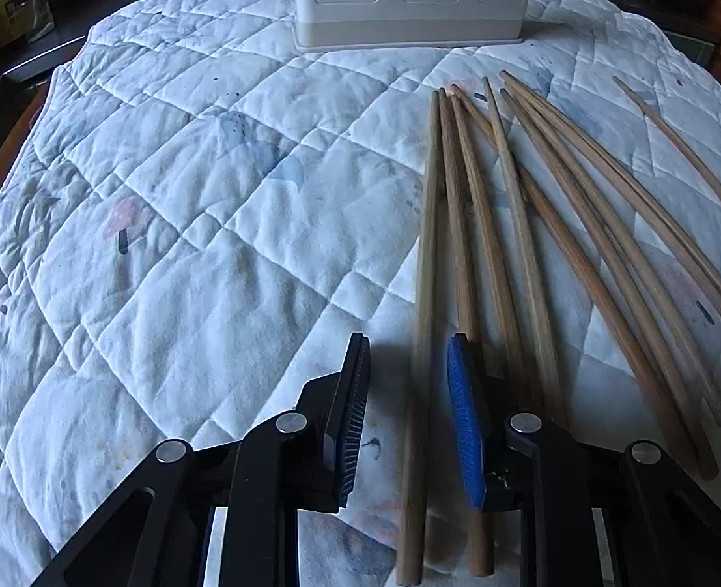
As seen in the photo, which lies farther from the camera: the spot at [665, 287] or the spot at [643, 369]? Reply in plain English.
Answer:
The spot at [665, 287] sits farther back.
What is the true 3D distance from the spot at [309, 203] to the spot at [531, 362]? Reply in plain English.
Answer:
Roughly 11.1 centimeters.
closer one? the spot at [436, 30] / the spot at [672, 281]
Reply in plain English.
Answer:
The spot at [672, 281] is the nearer one.
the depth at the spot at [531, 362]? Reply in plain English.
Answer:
12.9 centimeters or so.
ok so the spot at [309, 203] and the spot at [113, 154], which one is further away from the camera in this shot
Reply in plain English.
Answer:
The spot at [113, 154], it's more distant.
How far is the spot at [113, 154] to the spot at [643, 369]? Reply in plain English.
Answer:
About 28.6 centimeters.
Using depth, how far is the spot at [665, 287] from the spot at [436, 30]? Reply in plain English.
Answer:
About 23.6 centimeters.
